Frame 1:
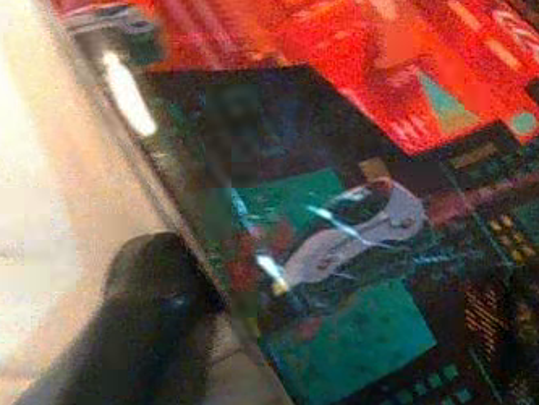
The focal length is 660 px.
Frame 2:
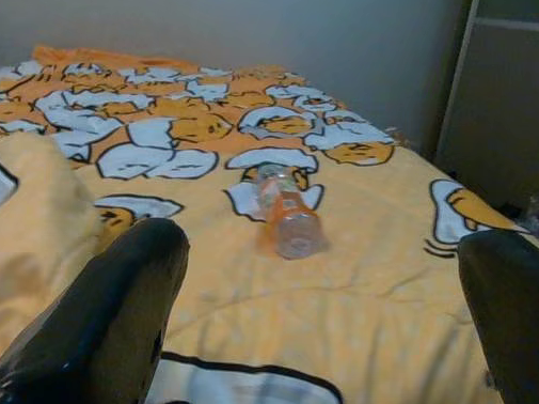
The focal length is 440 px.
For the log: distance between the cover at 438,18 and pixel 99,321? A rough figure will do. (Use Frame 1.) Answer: 0.07 metres
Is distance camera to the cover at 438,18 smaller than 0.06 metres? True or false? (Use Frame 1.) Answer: False
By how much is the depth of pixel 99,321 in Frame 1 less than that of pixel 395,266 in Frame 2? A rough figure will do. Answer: 0.37 metres
